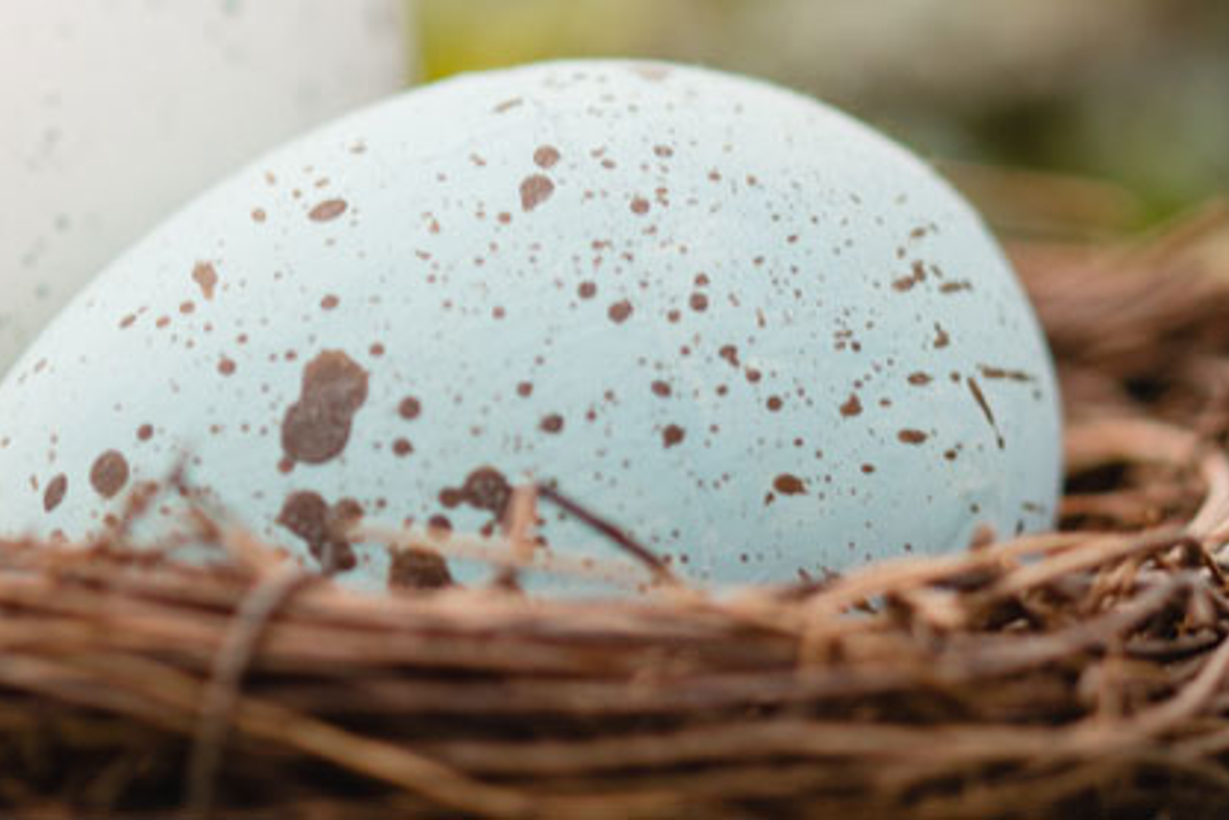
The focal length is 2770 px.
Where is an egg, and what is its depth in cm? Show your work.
Location: (549, 346)
Edge pixels: (4, 384), (1030, 317)
Size in pixels = √((1030 - 4)² + (384 - 317)²) = 1028 px
Physical size ≈ 3.1 cm
Depth = focal length · physical size / size in pixels = 2770 · 3.1 / 1028 = 8.4 cm
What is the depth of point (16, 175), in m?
0.09
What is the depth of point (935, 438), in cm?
8.4
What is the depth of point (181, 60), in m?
0.09
